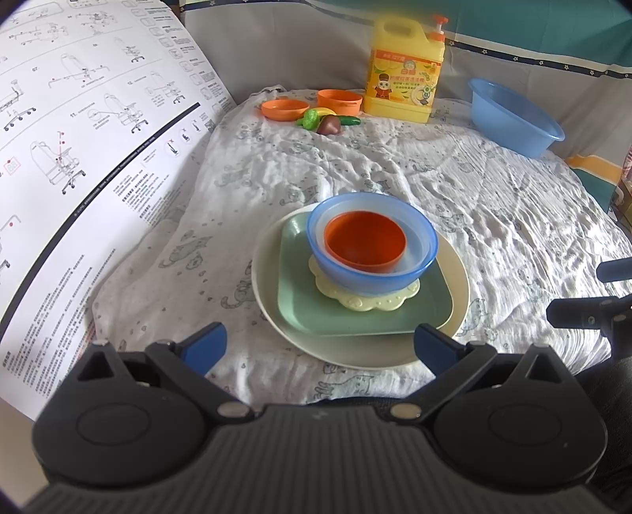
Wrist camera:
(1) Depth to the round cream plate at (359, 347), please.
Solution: roughly 19.9 centimetres
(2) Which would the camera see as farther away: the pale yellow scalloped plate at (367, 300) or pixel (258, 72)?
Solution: pixel (258, 72)
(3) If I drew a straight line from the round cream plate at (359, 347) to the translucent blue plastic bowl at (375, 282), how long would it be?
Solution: roughly 4.8 centimetres
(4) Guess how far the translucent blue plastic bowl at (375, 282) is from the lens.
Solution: roughly 19.7 centimetres
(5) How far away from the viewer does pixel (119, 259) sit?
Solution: roughly 27.5 centimetres
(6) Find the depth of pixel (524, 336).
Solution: roughly 21.1 centimetres
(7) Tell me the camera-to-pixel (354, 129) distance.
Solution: roughly 49.3 centimetres
